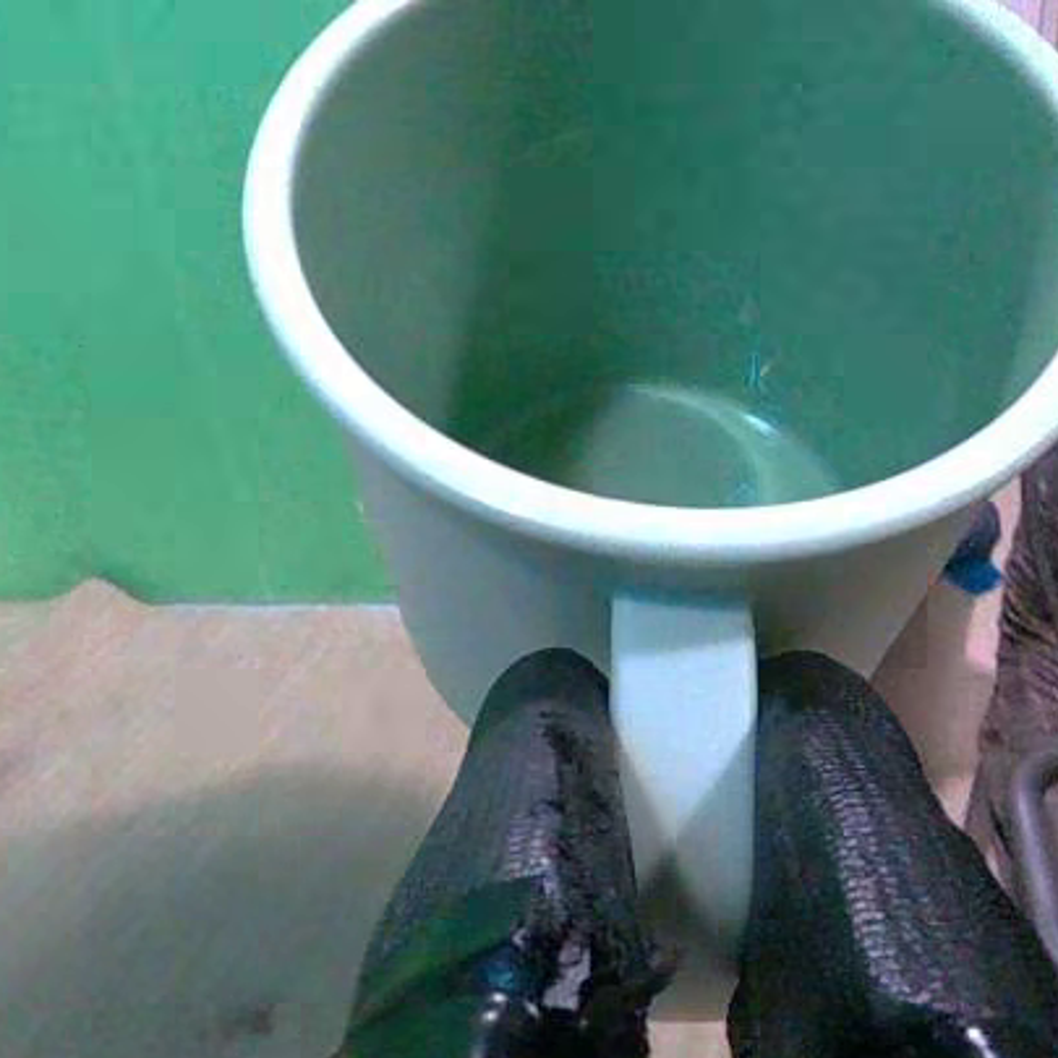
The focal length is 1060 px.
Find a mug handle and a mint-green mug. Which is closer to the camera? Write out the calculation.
Mug handle: pixel (683, 654), depth ≈ 8.1 cm
Mint-green mug: pixel (677, 301), depth ≈ 15.8 cm
Comparison: 8.1 < 15.8
Answer: mug handle
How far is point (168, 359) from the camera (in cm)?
31.3
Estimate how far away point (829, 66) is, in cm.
11.6
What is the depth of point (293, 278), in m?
0.09
